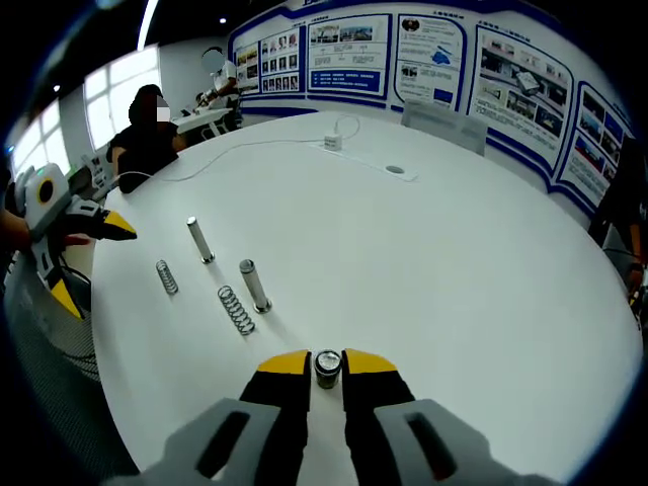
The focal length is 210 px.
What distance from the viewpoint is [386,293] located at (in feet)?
0.66

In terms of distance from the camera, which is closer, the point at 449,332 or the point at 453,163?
the point at 449,332

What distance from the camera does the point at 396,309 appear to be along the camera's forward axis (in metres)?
0.19

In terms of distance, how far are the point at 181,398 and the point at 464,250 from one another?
1.169ft

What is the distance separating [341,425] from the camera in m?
0.12

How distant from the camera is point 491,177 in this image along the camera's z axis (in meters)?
0.48

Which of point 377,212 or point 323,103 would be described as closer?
point 377,212

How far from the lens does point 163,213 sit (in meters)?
0.30

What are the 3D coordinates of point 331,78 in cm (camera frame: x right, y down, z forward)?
(4.6, -208.3, 195.7)

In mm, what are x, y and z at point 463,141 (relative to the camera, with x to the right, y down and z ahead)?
(631, -510, 749)

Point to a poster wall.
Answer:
(354, 51)

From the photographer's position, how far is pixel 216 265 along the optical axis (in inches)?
8.62

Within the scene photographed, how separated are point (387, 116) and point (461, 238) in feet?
7.20

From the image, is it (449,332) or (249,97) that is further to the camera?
(249,97)

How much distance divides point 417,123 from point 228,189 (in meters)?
0.91

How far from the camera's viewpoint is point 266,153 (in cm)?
47.6

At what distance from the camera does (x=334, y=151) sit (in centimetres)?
47.7

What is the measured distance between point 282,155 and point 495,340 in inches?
20.51
